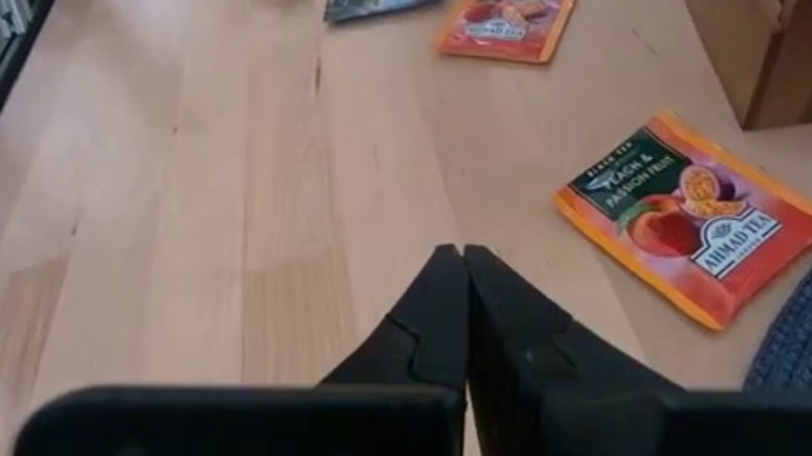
If the red-orange sachet seen at (505, 25) and the orange sachet seen at (688, 214) were both pushed leftward across the camera's view, which of the orange sachet seen at (688, 214) or the red-orange sachet seen at (505, 25) would be in the lead?
Answer: the red-orange sachet
Would choosing the red-orange sachet seen at (505, 25) be an error if the request was for whichever of the red-orange sachet seen at (505, 25) and the orange sachet seen at (688, 214) is further left in the image?
Answer: no
